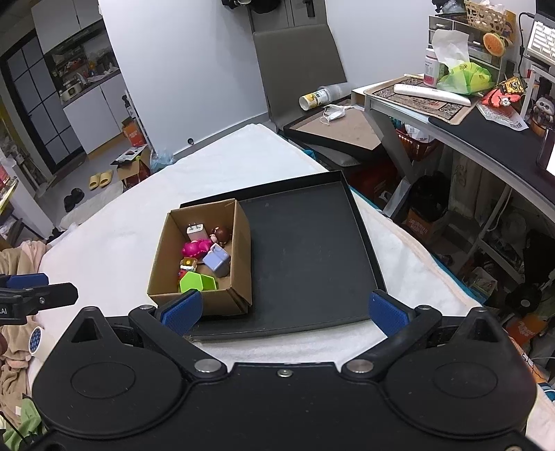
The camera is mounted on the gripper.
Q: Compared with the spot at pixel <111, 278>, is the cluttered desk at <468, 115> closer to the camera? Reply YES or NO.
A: YES
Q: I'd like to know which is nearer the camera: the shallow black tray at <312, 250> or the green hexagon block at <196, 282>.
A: The green hexagon block is closer to the camera.
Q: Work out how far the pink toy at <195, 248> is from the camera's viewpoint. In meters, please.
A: The depth is 0.512 m.
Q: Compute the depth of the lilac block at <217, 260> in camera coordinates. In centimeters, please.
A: I'd say 46.9 cm.
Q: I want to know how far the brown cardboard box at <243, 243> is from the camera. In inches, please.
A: 18.9 in from the camera.
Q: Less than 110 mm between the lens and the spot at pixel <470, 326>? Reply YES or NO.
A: YES
